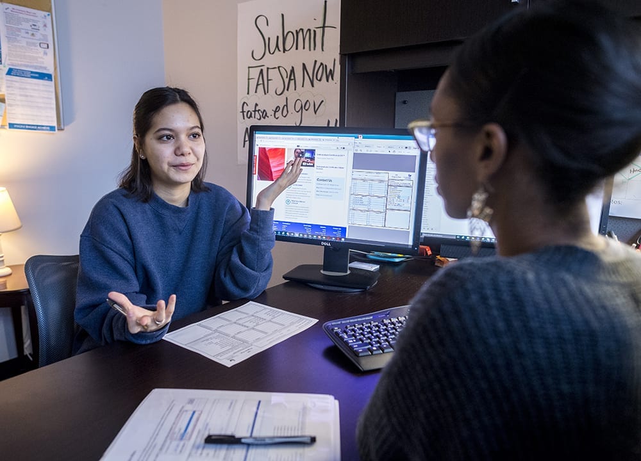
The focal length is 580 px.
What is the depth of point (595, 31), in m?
0.667
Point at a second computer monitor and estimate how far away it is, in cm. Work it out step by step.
Pixel: (341, 194)
Edges: (249, 143), (418, 238)
Size in the image = √((418 - 249)² + (238 - 143)²) = 194 px
Actual size ≈ 48.6 cm
Distance from the camera = focal length × actual size / size in the image = 580 × 48.6 / 194 = 145.3 cm
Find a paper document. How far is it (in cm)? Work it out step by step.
Pixel: (240, 331)
Edges: (164, 338), (316, 319)
Size in the image = √((316 - 164)² + (338 - 319)²) = 153 px
Actual size ≈ 31.0 cm
Distance from the camera = focal length × actual size / size in the image = 580 × 31.0 / 153 = 117.5 cm
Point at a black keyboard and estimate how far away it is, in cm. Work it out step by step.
Pixel: (368, 336)
Edges: (336, 345), (404, 325)
Size in the image = √((404 - 336)² + (345 - 325)²) = 71 px
Actual size ≈ 13.4 cm
Distance from the camera = focal length × actual size / size in the image = 580 × 13.4 / 71 = 109.5 cm
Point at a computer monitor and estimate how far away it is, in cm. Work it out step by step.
Pixel: (459, 232)
Edges: (420, 228), (609, 210)
Size in the image = √((609 - 420)² + (228 - 210)²) = 190 px
Actual size ≈ 48.7 cm
Distance from the camera = focal length × actual size / size in the image = 580 × 48.7 / 190 = 148.7 cm
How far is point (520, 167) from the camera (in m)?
0.711
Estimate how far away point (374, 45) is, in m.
1.544
